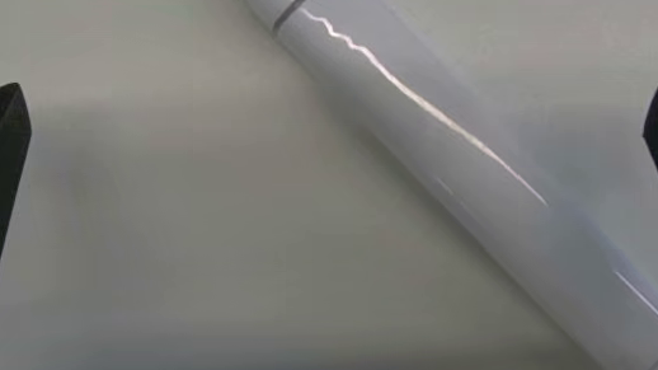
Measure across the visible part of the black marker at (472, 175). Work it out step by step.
Real size ≈ 1.8 cm
Endpoints: (441, 207), (518, 131)
Size in the image = √((518 - 441)² + (207 - 131)²) = 108 px
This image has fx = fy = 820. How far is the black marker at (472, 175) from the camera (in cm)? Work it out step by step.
Depth = focal length · real size / size in the image = 820 · 1.8 / 108 = 13.7 cm
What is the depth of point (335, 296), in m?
0.15
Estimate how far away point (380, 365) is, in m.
0.15
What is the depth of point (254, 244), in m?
0.15
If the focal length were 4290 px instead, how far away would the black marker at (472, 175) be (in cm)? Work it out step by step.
Depth = focal length · real size / size in the image = 4290 · 1.8 / 108 = 71.5 cm
